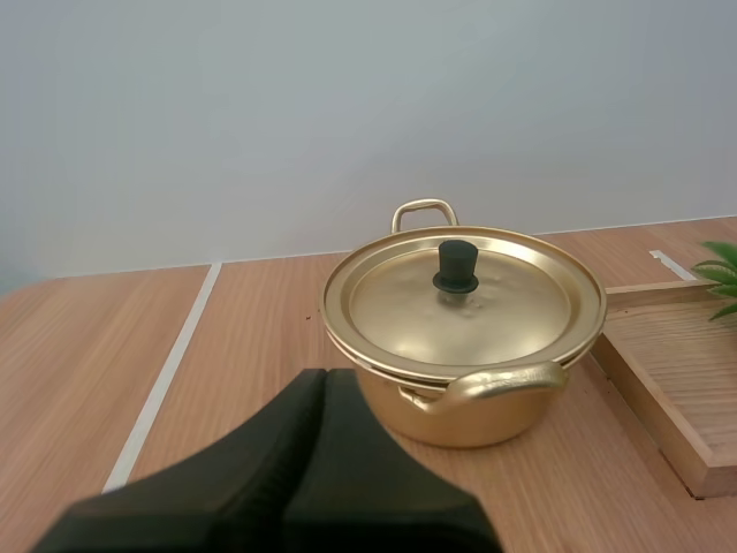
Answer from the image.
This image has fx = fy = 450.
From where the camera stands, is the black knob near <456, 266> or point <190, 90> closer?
The black knob near <456, 266>
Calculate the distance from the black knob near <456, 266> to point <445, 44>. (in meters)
Roughly 0.228 m
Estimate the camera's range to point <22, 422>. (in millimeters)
Roughly 300 mm
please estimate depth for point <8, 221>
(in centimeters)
Roughly 44.1 cm
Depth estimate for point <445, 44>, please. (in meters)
Roughly 0.381 m
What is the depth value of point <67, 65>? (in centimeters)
Roughly 37.0 cm
